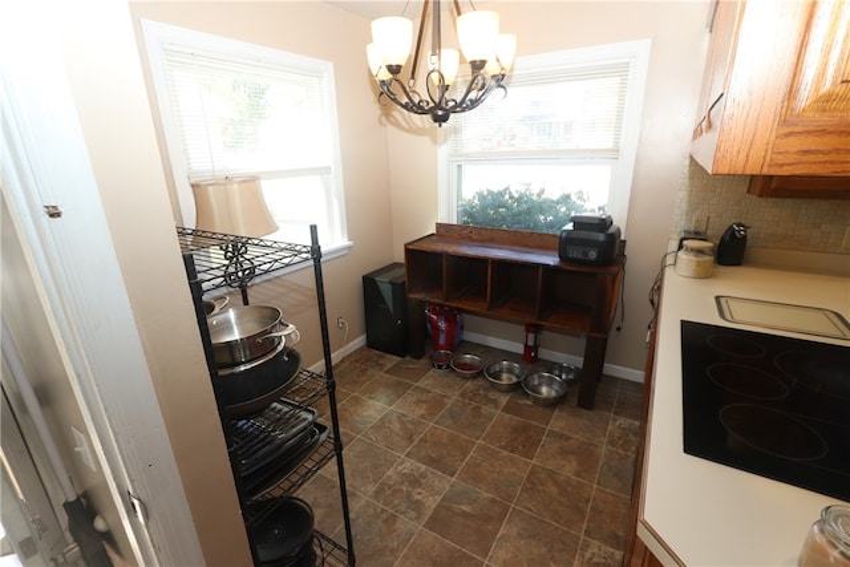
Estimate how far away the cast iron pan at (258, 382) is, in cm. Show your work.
Edge pixels: (219, 396), (300, 365)
Physical size: about 24.2 cm
Apparent size = sqrt((300 - 219)^2 + (396 - 365)^2) = 87 px
Focal length: about 390 px
Depth = focal length * physical size / apparent size = 390 * 24.2 / 87 = 108.5 cm
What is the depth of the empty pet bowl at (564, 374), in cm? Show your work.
Edge pixels: (551, 365), (578, 378)
Physical size: about 22.3 cm
Apparent size = sqrt((578 - 551)^2 + (378 - 365)^2) = 30 px
Depth = focal length * physical size / apparent size = 390 * 22.3 / 30 = 289.9 cm
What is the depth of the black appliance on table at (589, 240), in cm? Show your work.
Edge pixels: (558, 240), (621, 240)
Physical size: about 36.1 cm
Apparent size = 621 - 558 = 63 px
Depth = focal length * physical size / apparent size = 390 * 36.1 / 63 = 223.5 cm
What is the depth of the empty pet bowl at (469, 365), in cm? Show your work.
Edge pixels: (450, 364), (484, 364)
Physical size: about 25.4 cm
Apparent size = 484 - 450 = 34 px
Depth = focal length * physical size / apparent size = 390 * 25.4 / 34 = 291.4 cm
